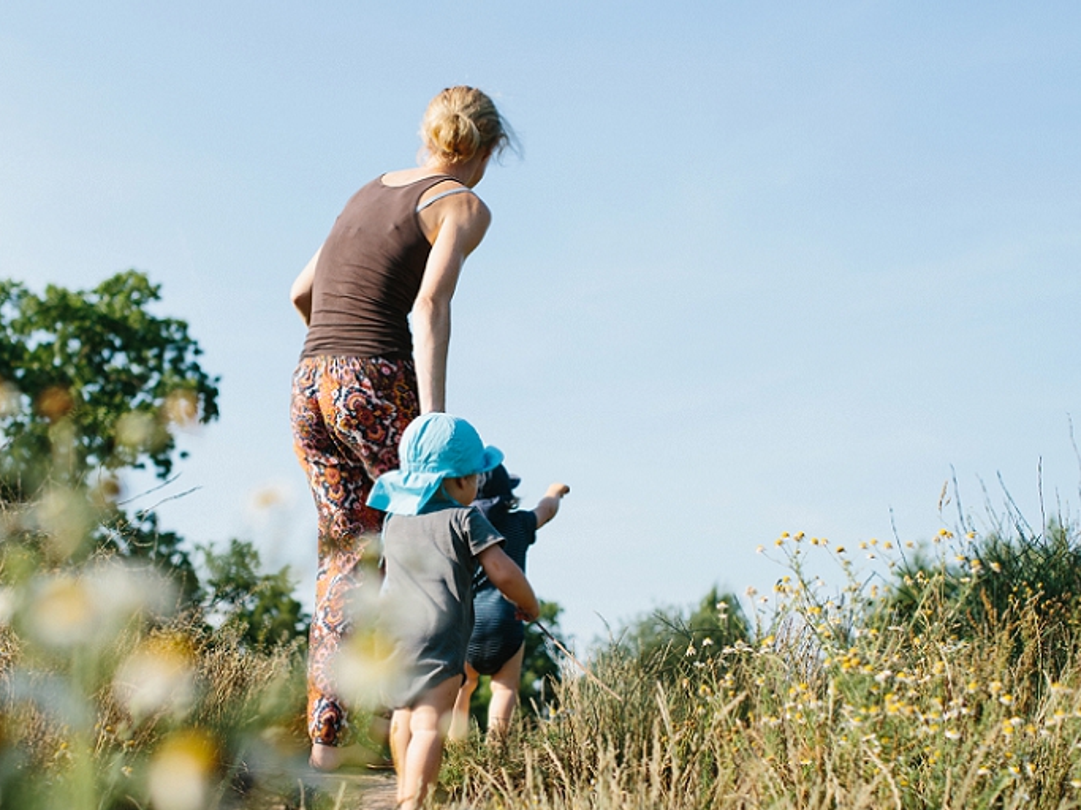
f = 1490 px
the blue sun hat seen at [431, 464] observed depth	3.18m
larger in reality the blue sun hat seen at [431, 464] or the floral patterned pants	the floral patterned pants
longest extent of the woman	1.57m
